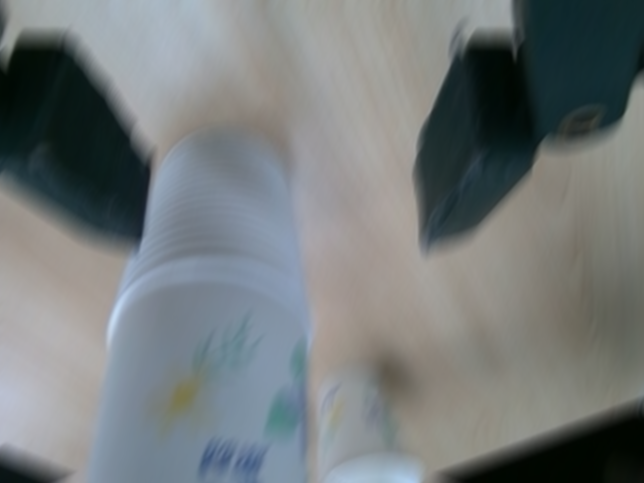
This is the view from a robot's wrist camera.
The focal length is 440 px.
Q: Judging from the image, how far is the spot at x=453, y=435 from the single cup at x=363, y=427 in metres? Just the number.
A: 0.181
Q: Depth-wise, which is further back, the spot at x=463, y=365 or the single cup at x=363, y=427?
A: spot at x=463, y=365
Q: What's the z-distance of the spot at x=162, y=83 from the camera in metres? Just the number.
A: 0.197
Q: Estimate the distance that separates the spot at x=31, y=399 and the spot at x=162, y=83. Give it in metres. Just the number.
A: 0.267
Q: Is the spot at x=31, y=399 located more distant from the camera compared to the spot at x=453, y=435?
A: No
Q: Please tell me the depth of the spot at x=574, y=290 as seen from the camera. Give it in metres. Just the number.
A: 0.326
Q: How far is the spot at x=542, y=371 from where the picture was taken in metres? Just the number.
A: 0.387
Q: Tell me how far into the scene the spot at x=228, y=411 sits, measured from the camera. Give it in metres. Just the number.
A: 0.108
